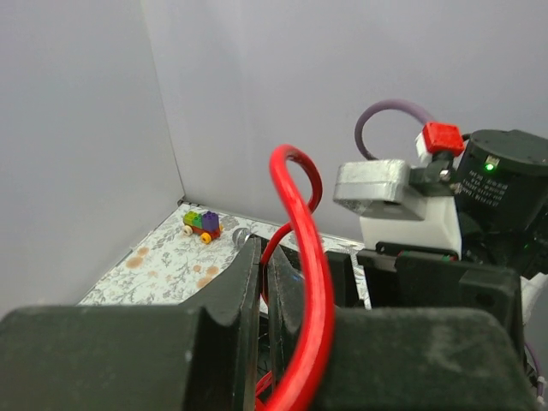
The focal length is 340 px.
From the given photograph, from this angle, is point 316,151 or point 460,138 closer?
point 460,138

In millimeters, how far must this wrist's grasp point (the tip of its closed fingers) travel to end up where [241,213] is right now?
855

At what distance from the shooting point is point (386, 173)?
0.582 ft

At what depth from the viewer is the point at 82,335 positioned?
3.2cm

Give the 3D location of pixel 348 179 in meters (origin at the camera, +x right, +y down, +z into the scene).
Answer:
(0.047, -0.017, 0.195)

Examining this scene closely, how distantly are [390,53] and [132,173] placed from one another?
2.089 feet

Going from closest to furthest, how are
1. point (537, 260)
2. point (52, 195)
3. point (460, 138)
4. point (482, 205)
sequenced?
1. point (460, 138)
2. point (482, 205)
3. point (537, 260)
4. point (52, 195)

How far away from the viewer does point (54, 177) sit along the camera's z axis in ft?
2.131

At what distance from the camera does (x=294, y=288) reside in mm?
91

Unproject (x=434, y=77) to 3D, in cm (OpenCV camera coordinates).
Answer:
(30.3, -23.7, 60.2)

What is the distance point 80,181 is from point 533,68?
0.858 m

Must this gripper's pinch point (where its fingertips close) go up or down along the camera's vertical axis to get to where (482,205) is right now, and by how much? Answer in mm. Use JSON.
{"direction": "up", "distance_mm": 20}

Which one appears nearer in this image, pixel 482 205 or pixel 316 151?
pixel 482 205

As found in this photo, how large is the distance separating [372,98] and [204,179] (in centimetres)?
52.5

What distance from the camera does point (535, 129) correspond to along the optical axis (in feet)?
1.914

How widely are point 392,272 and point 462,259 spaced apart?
0.051 m

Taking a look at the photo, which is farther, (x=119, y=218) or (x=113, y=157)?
(x=119, y=218)

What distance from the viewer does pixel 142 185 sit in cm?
87.8

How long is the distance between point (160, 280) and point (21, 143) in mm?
387

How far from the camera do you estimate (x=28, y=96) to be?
1.898 ft

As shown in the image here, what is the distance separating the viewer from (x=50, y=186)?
64.7cm

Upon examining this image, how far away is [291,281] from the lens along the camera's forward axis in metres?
0.096

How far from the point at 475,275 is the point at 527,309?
42.2 centimetres

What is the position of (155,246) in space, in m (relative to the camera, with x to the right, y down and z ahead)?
(-0.290, 0.097, 0.869)

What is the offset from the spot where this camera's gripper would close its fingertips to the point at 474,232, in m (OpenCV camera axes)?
(0.143, -0.002, 0.078)

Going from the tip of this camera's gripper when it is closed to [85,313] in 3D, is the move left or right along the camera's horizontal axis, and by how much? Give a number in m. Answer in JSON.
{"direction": "left", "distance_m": 0.017}

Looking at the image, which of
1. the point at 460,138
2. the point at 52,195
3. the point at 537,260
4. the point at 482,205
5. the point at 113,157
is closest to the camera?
the point at 460,138
